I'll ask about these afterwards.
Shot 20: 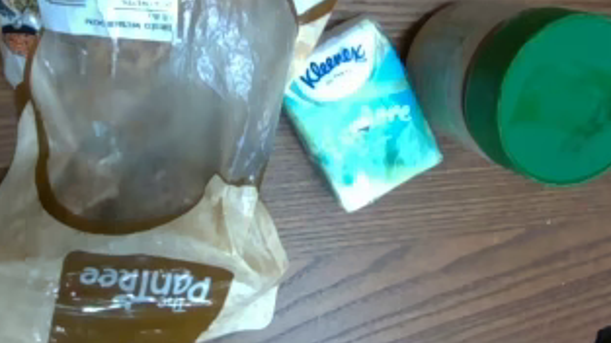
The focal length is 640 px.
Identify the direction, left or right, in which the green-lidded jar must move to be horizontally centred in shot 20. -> left
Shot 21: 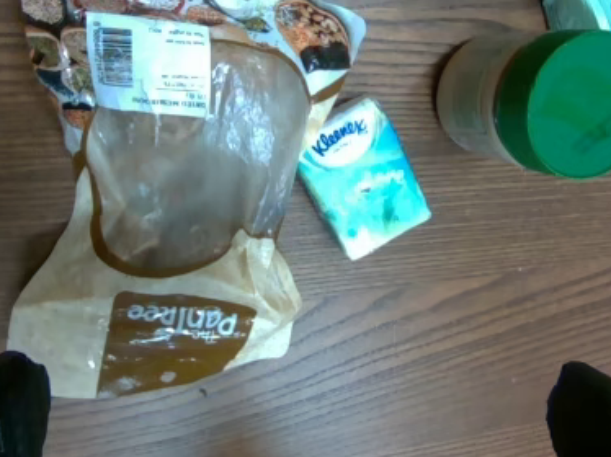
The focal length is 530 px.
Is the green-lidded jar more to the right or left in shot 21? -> right
